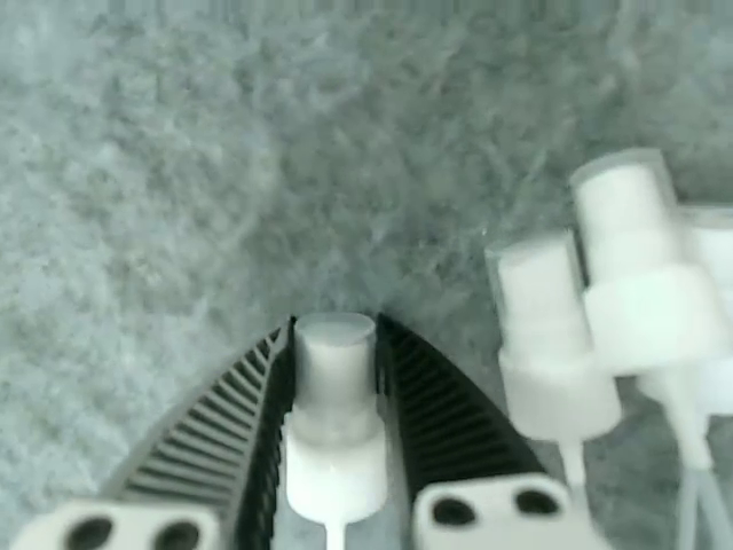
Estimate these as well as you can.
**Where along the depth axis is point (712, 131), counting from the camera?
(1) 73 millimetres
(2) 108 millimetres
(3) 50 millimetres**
2

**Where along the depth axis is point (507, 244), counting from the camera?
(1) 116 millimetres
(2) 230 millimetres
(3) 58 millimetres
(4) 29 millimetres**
1

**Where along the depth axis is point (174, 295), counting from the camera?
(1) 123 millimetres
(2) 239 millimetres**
1

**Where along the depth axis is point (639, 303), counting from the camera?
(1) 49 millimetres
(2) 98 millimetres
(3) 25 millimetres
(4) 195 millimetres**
2

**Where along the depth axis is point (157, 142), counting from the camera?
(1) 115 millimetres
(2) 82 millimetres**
1

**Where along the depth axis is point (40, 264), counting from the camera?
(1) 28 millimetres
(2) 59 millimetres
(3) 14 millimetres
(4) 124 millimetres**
4

